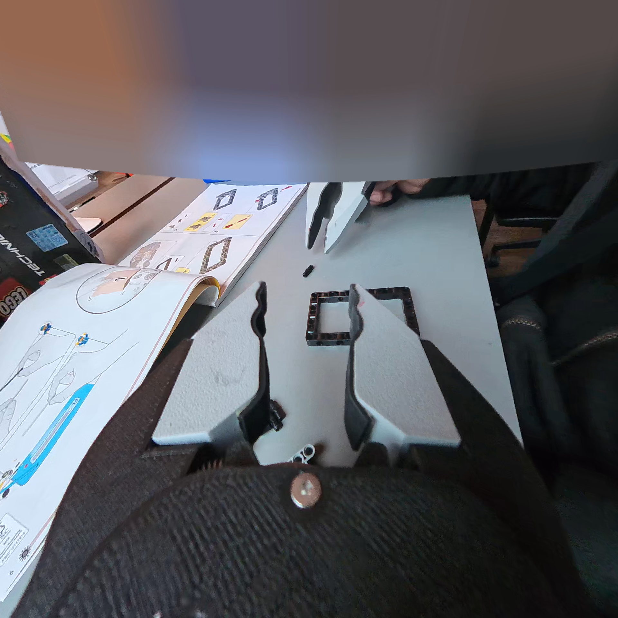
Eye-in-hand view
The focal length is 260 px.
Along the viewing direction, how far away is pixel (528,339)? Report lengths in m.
Approx. 0.177 metres.

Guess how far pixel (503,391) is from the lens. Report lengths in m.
Approx. 0.164 metres.

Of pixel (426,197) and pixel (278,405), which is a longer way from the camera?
Pixel (426,197).

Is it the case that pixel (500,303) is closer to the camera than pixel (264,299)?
Nope.

